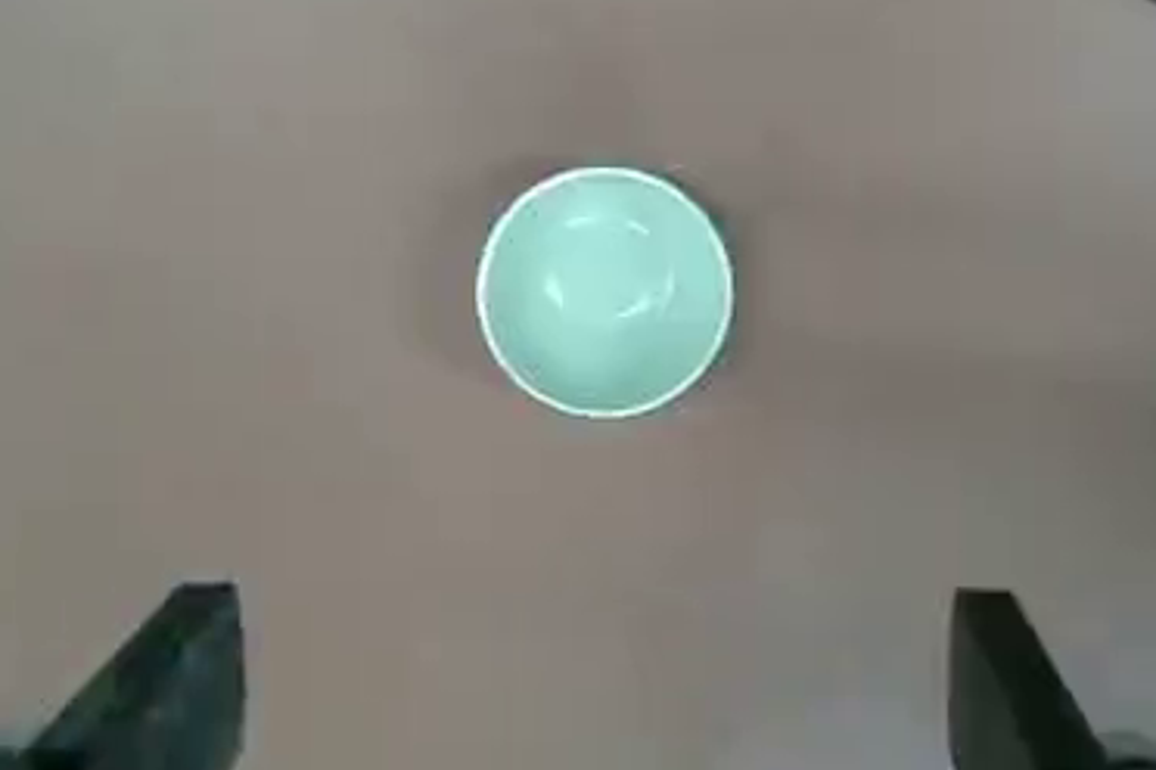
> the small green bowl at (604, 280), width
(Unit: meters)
About 0.124 m.
